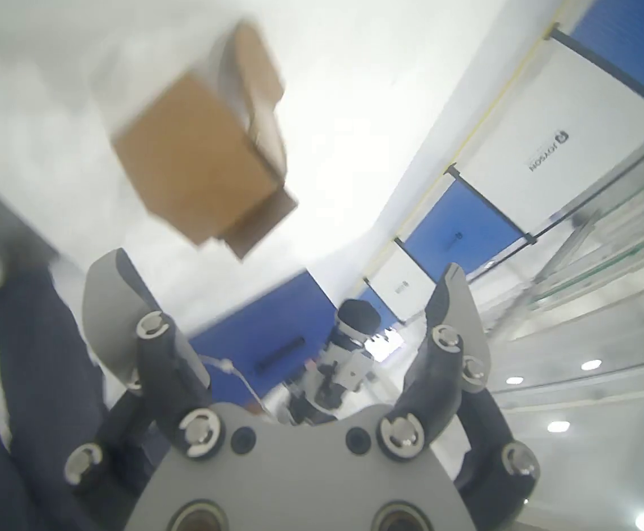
Which is further off, the spot at x=589, y=117 or the spot at x=254, y=280?
the spot at x=589, y=117
Which lies at a shorter distance from the camera: the spot at x=35, y=136 or the spot at x=572, y=434?
the spot at x=35, y=136
What's the straight distance from the spot at x=572, y=434 over to the spot at x=589, y=117? I need it in meters.
about 4.74 metres
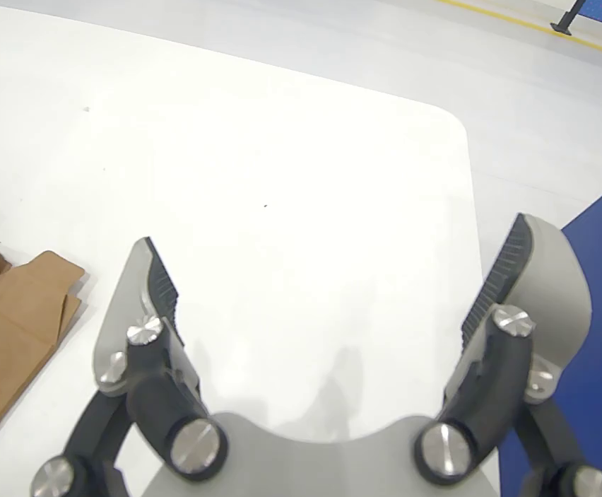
Which is further off, the spot at x=238, y=44 or the spot at x=378, y=14?
the spot at x=378, y=14
Which lies at a shorter distance from the camera: the spot at x=507, y=119 or the spot at x=149, y=466?
the spot at x=149, y=466
What's the straight distance from the spot at x=149, y=466 over to the spot at x=183, y=240? I need it in meters.
about 0.18 metres
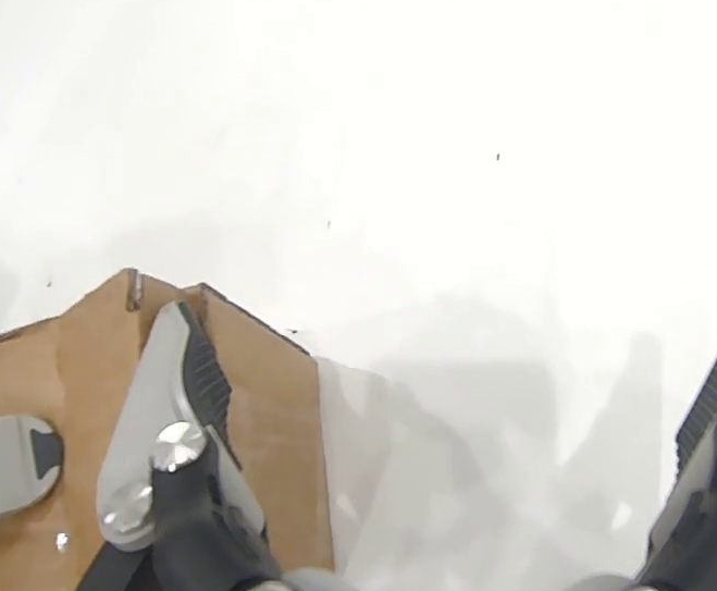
Which is further off, the carton at x=3, y=383 or the spot at x=541, y=396?
the spot at x=541, y=396
Which lies at a shorter distance from the camera: the spot at x=576, y=73 or the spot at x=667, y=342?
the spot at x=667, y=342
What's the straight distance from the spot at x=386, y=245 over to the carton at x=3, y=383? I need it in meters.
about 0.13 metres
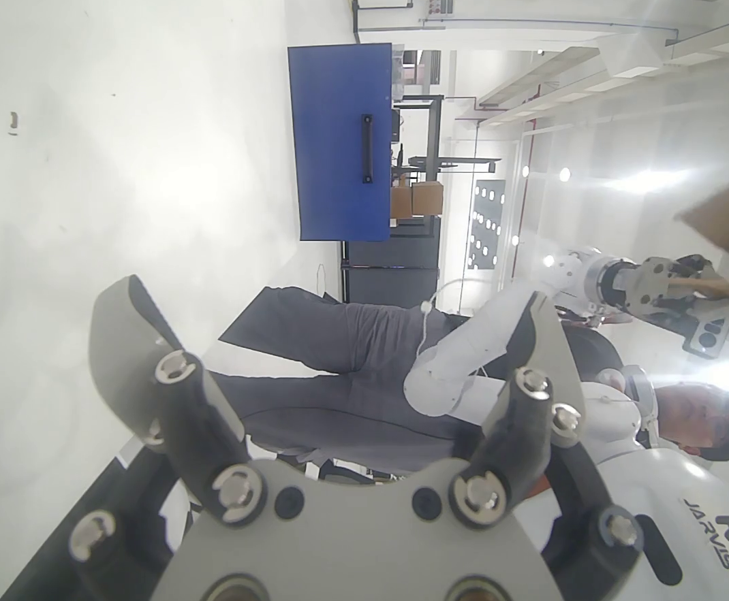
Which is further off, the spot at x=512, y=145 or the spot at x=586, y=184?
the spot at x=512, y=145
Which lies at a shorter distance from the camera: the spot at x=545, y=9 or the spot at x=180, y=440?
the spot at x=180, y=440
What's the straight distance from the spot at x=512, y=145 over to the spot at x=134, y=259? I need it in meters.
about 7.81 metres
